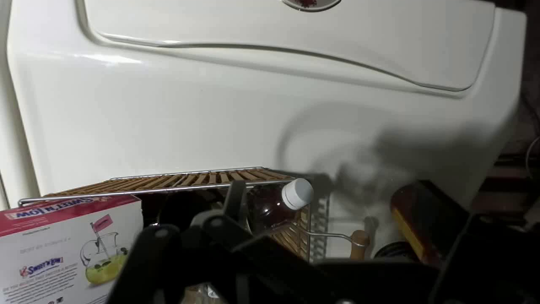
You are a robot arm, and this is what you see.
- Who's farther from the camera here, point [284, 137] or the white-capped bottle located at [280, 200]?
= point [284, 137]
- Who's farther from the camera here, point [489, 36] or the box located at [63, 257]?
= point [489, 36]
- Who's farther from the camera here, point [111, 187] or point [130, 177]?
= point [130, 177]
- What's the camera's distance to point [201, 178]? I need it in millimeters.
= 402
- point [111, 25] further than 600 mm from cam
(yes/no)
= no
